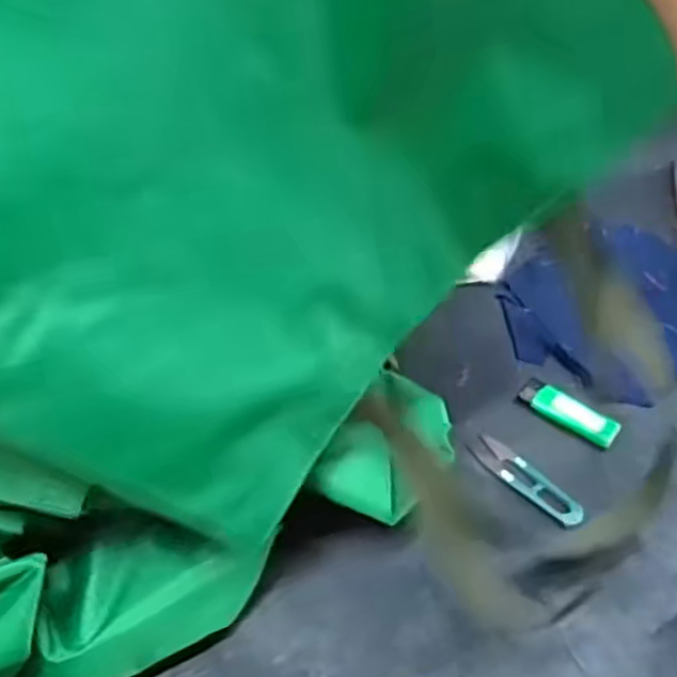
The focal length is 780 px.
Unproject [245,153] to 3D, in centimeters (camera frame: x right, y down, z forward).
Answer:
(-4.6, -9.2, 41.9)

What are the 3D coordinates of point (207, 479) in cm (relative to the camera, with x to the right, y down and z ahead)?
(-7.7, 8.6, 46.7)

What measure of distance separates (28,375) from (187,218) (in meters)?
0.116

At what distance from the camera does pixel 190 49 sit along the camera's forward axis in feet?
1.291

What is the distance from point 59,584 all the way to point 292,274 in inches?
11.16

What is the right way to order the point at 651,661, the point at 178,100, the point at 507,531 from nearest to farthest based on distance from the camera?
the point at 178,100
the point at 651,661
the point at 507,531

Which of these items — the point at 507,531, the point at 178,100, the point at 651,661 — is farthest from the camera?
the point at 507,531

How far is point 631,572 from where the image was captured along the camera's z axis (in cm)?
52.6

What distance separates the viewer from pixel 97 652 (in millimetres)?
493

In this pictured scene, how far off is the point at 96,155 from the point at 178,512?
0.201m

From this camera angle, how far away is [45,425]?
1.418 feet

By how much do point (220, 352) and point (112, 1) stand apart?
17.6 cm

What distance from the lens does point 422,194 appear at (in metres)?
0.432

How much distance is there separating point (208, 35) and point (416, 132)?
0.108 metres

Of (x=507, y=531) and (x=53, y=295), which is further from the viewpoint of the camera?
(x=507, y=531)

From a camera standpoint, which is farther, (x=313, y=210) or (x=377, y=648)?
(x=377, y=648)

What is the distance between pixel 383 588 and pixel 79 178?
0.323m

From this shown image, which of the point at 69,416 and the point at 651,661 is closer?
the point at 69,416

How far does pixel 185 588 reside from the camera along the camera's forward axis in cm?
49.8

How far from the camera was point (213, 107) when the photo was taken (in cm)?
40.7

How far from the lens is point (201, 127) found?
41.0 centimetres

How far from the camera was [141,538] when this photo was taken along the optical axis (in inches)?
21.28

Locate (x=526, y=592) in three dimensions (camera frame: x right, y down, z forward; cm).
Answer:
(13.3, 17.9, 52.5)
